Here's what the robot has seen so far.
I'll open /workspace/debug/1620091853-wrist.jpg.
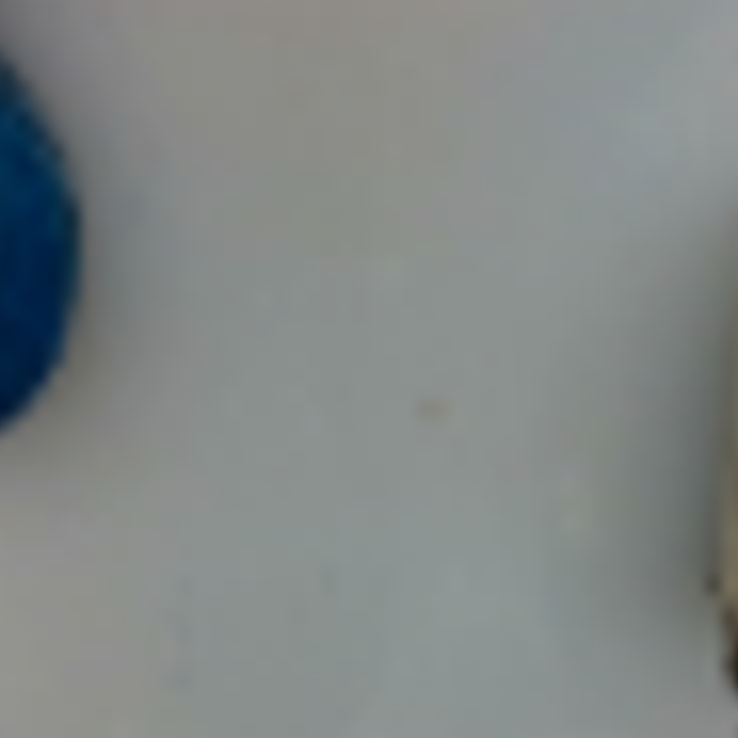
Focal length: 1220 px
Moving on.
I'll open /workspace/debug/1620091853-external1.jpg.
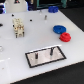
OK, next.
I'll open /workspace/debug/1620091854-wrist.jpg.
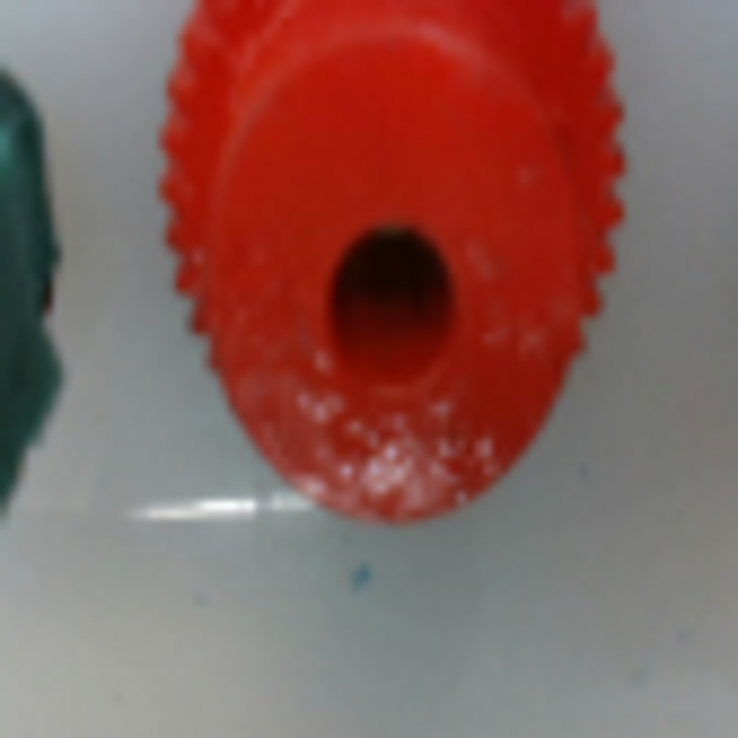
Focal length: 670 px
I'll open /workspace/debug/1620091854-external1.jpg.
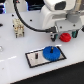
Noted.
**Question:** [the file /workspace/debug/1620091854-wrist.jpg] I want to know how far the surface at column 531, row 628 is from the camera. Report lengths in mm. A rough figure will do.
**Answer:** That's 278 mm.

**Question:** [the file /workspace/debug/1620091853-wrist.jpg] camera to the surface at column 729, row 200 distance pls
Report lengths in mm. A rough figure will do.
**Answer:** 251 mm, roughly.

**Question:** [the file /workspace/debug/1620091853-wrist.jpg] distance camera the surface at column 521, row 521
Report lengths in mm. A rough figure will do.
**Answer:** About 291 mm.

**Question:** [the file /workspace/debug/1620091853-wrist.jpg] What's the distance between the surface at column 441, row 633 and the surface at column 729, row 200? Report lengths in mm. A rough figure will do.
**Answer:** Straight line: 131 mm.

